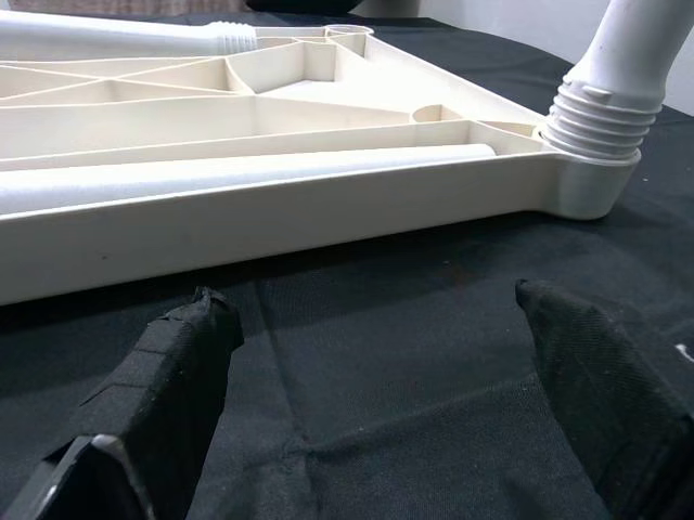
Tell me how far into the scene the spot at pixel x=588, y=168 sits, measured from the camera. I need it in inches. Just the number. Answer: 8.7
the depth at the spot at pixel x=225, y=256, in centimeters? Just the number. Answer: 18.3
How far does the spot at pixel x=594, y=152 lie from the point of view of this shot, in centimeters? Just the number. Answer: 22.0
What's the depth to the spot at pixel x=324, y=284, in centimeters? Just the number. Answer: 18.3
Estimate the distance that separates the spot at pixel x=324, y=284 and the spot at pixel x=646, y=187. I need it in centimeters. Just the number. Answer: 22.7
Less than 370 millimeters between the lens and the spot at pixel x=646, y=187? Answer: Yes.
